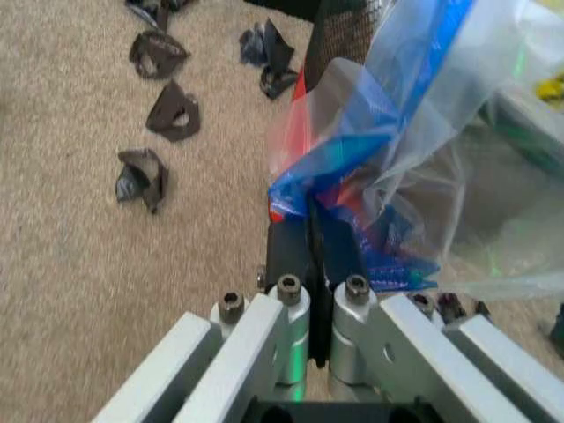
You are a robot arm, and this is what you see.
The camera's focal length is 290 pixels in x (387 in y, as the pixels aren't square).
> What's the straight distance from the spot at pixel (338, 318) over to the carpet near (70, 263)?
30.2 centimeters
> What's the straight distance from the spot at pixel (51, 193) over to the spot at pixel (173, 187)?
12.1 centimeters
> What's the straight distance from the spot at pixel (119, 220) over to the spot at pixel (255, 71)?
24.5 centimeters
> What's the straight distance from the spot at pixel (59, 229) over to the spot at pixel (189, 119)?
17.0 centimeters
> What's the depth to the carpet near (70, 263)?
28.5 centimeters
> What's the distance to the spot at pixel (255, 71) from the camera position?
43.0 centimeters
